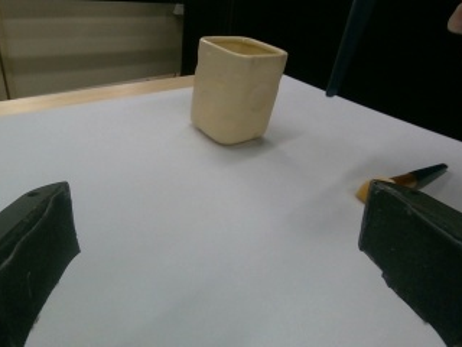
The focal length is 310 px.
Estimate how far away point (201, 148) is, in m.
0.370
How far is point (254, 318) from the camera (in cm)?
19.9
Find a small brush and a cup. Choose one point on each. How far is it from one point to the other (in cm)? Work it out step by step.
Small brush: at (410, 177), depth ≈ 34.1 cm
Cup: at (237, 90), depth ≈ 33.4 cm
Offset in the image plane ≈ 21.3 cm
Depth offset = 34.1 - 33.4 = 0.7 cm
Total distance = √(offset in the image plane² + depth offset²) = √(21.3² + 0.7²) = 21.3 cm
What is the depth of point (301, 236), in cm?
26.7
